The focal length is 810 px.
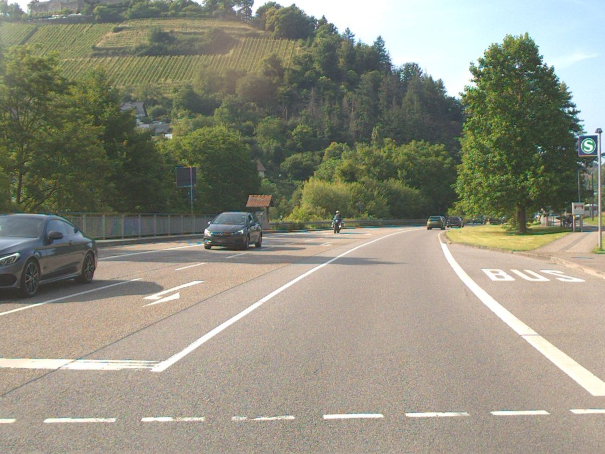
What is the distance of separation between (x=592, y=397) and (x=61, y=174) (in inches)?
1539

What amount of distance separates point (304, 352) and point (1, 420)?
12.0 feet

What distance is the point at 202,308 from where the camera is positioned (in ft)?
43.6

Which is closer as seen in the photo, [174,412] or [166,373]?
[174,412]

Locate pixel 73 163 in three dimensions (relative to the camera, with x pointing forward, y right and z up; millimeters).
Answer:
(44393, -12197, 3243)

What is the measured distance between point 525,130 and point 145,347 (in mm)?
56659

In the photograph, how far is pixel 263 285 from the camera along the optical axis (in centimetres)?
1771

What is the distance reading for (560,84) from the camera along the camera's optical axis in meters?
70.8

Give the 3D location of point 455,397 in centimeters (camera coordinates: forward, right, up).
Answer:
(689, 132, -140)

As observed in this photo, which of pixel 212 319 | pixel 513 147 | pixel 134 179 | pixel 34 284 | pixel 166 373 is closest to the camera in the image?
pixel 166 373

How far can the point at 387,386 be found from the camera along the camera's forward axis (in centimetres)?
732

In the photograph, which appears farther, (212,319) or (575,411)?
(212,319)

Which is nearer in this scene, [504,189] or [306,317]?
[306,317]

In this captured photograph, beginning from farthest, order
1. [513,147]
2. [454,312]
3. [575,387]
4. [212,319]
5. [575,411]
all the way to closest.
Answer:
[513,147], [454,312], [212,319], [575,387], [575,411]

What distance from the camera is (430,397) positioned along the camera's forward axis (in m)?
6.88

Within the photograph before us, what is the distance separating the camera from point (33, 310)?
12991 millimetres

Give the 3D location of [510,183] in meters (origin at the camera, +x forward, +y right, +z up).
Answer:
(60.16, 15.76, 3.11)

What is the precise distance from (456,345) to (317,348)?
1.70 meters

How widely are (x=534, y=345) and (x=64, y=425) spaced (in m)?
5.70

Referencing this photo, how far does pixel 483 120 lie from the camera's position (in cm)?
6339

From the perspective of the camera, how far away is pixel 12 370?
8168mm

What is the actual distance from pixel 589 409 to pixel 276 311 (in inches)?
279

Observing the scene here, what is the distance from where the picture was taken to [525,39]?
2504 inches
